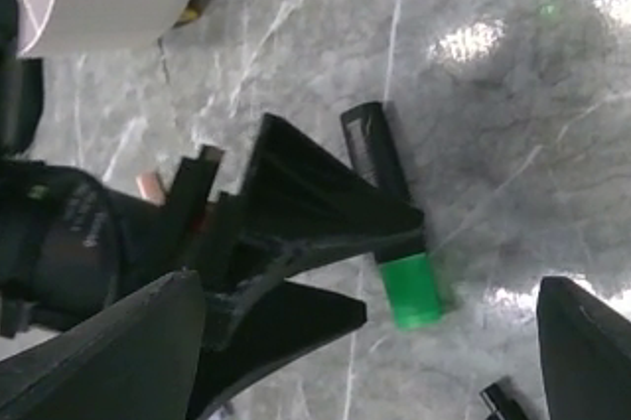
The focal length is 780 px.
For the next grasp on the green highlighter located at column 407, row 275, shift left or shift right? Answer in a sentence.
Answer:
To center on the green highlighter located at column 407, row 275, the arm must translate right.
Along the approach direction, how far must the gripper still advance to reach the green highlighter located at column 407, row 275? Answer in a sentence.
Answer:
To be level with the green highlighter located at column 407, row 275, the gripper must still advance 12 cm.
